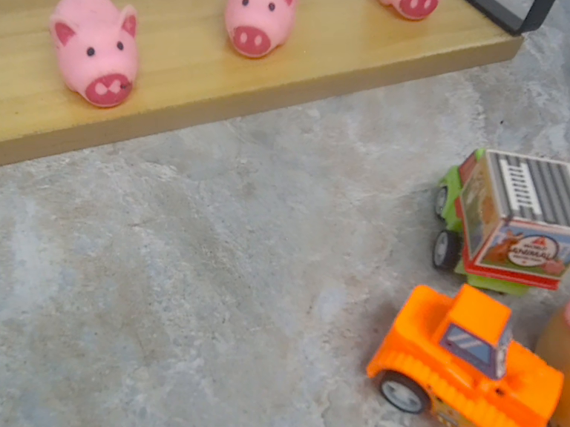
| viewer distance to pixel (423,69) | 25.1 cm |
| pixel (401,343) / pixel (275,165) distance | 8.9 cm |
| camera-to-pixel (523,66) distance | 27.3 cm |
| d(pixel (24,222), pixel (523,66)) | 24.7 cm |
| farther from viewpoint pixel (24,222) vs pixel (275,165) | pixel (275,165) |
